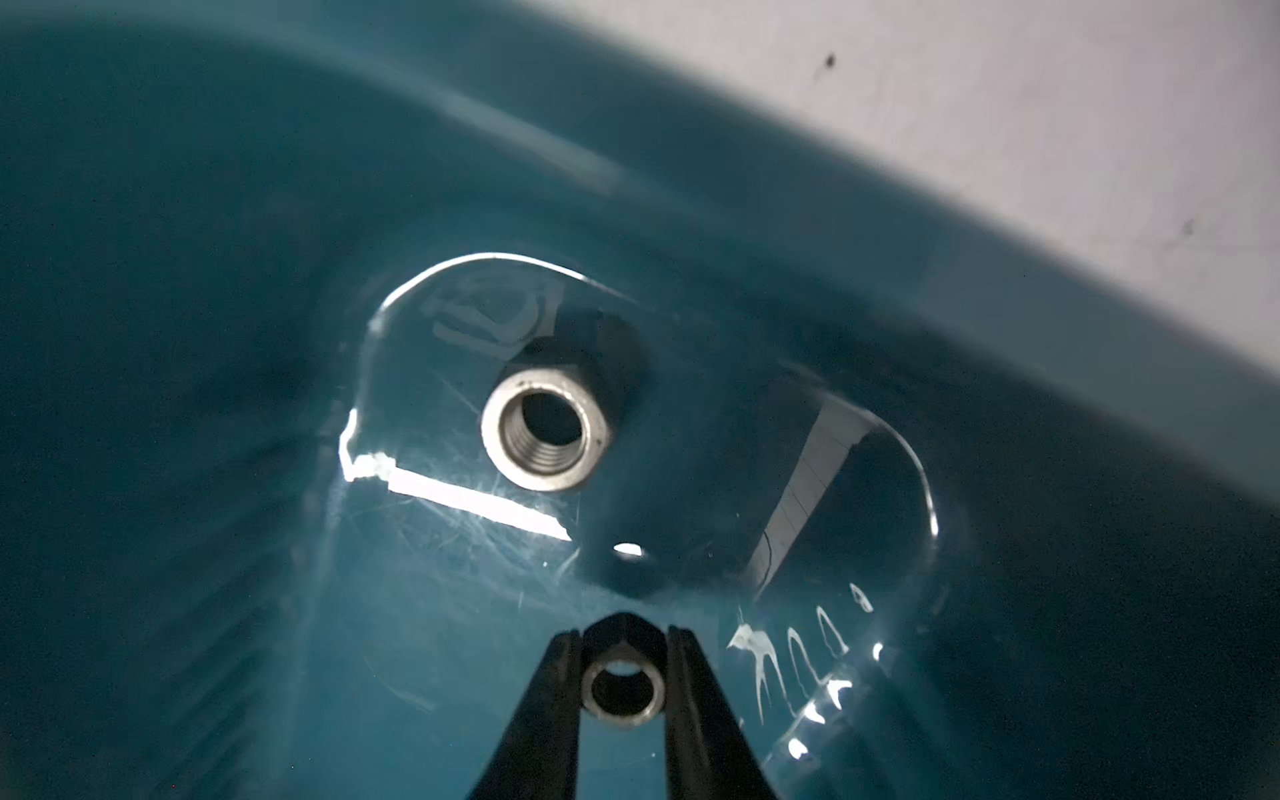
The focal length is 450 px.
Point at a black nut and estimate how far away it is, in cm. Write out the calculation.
Location: (624, 695)
Edges: (583, 669), (665, 670)
Size in the image = sqrt((665 - 583)**2 + (670 - 669)**2) = 82 px
Actual size ~ 1.5 cm
Distance from the camera = focal length * actual size / size in the image = 450 * 1.5 / 82 = 8.2 cm
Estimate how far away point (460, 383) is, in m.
0.093
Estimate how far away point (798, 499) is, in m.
0.102
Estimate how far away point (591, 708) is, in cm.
8.5
